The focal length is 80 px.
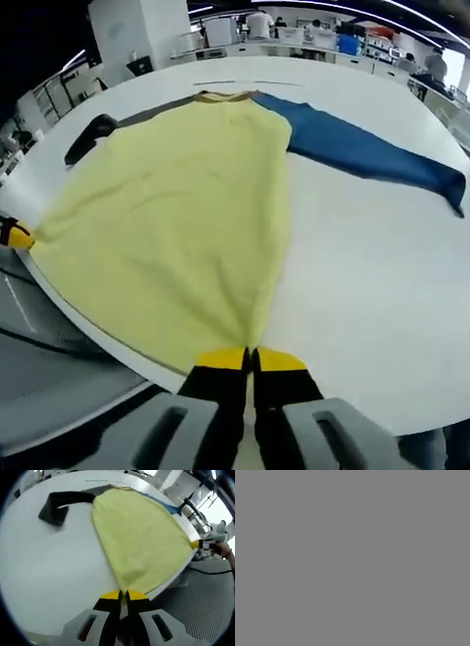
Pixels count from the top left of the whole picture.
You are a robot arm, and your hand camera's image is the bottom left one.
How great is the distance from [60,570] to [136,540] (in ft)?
0.530

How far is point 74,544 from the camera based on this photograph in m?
0.136

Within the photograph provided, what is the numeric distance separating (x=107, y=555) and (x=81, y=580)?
61 millimetres

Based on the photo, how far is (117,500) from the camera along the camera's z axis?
22.4 cm

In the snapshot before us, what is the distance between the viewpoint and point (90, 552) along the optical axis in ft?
0.454

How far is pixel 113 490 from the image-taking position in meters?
0.252

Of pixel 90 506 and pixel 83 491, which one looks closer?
pixel 90 506

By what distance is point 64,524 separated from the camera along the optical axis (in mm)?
146

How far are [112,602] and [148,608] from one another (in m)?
0.040

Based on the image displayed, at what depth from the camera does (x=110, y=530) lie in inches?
6.56

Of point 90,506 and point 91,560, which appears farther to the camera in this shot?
point 90,506

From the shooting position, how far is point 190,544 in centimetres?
25.3

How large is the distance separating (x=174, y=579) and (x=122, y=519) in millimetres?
199

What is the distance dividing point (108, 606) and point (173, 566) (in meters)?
0.186

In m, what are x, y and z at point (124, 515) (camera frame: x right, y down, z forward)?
(0.017, -0.111, 0.197)

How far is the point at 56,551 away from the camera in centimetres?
12.1

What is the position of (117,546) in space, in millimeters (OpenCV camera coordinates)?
(0, -22, 156)

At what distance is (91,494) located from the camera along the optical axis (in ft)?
0.582

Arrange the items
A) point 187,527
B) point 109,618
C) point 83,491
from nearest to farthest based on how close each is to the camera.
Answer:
point 109,618
point 83,491
point 187,527

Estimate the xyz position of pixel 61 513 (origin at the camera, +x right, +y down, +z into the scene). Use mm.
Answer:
(-144, -110, 149)

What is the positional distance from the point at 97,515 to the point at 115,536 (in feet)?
0.250

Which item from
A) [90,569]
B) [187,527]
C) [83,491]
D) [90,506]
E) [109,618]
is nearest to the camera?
[109,618]

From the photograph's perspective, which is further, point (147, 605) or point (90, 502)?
point (90, 502)
